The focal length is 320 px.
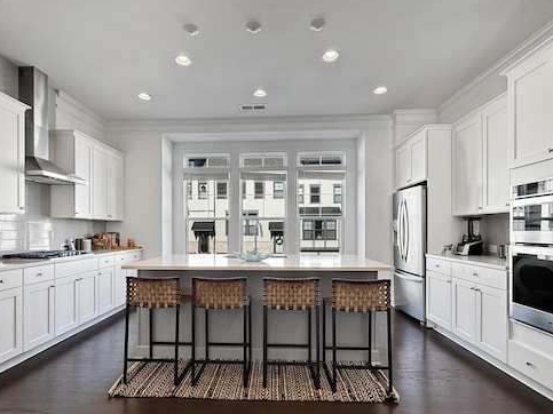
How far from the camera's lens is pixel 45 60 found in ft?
11.5

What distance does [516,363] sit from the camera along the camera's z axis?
2.62 metres

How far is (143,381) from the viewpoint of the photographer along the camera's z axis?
2.47 meters

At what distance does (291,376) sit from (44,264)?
2583 mm

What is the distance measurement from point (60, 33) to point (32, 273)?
225cm

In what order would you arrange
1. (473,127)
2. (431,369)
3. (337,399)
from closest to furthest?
(337,399)
(431,369)
(473,127)

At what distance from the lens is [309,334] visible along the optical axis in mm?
2741

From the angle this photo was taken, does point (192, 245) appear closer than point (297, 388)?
No

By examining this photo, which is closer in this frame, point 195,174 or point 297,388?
point 297,388

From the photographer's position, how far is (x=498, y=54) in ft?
12.1

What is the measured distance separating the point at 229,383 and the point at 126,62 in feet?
11.2

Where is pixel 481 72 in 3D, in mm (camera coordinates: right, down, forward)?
(2396, -1561, 4113)

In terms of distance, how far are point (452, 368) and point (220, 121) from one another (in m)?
4.61

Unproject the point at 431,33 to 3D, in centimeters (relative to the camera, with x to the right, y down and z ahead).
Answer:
(141, -158, 323)

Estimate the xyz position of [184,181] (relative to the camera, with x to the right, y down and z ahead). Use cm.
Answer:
(-171, -46, 598)

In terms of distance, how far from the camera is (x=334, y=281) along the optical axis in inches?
97.7

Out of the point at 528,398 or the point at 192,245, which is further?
the point at 192,245

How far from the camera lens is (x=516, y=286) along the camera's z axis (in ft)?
8.73

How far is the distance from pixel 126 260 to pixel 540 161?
4.89 meters

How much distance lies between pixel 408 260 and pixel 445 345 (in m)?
1.33

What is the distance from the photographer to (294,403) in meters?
2.22

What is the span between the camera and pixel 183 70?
3.80m

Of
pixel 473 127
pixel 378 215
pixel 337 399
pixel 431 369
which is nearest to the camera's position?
pixel 337 399
